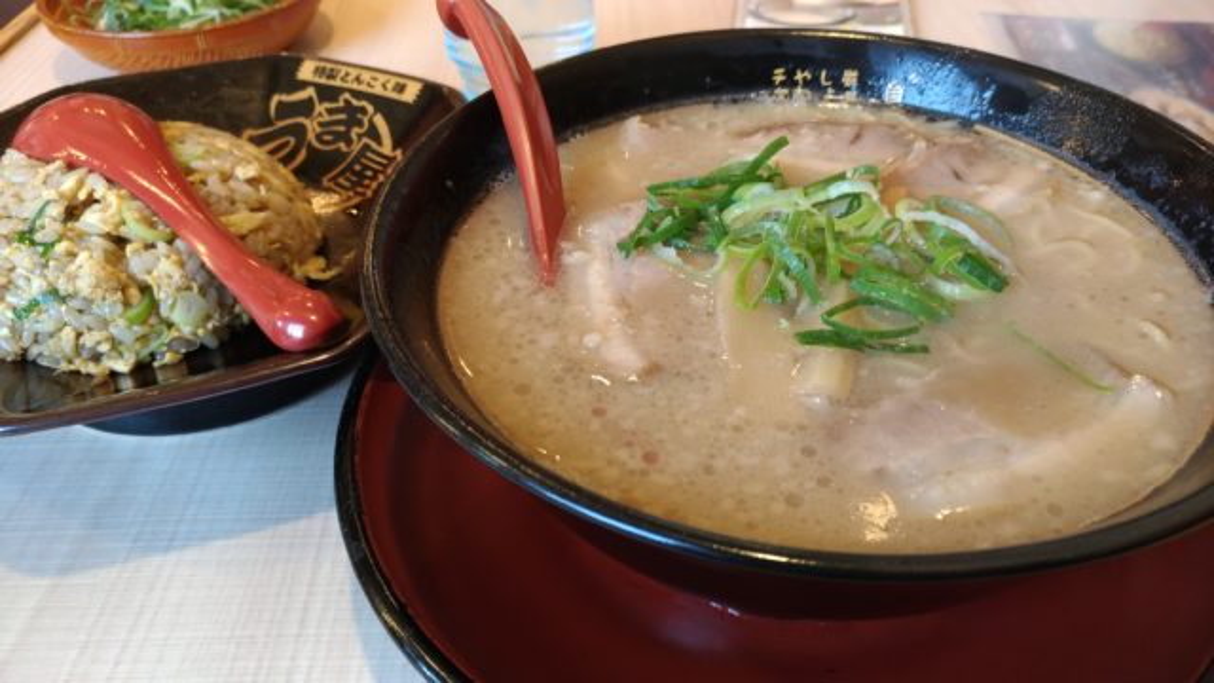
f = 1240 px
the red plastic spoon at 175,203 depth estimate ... 15in.
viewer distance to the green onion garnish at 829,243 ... 13in.
